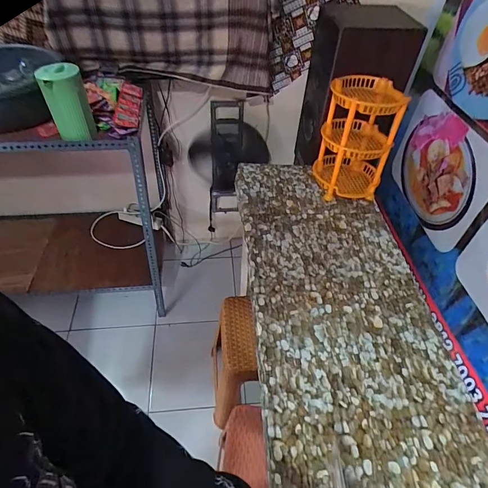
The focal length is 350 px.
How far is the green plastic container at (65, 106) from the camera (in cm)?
95.1
